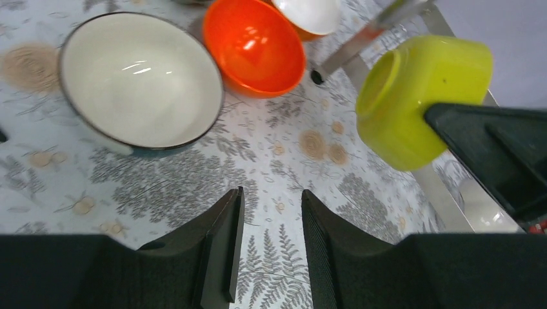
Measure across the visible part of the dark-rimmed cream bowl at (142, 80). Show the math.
Physical span: about 11.0 cm
Opposite edges: (63, 91), (218, 70)
Span in pixels = sqrt((218 - 63)^2 + (91 - 70)^2) = 156 px
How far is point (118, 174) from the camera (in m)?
0.234
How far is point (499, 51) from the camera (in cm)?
53.0
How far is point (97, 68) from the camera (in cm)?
21.9
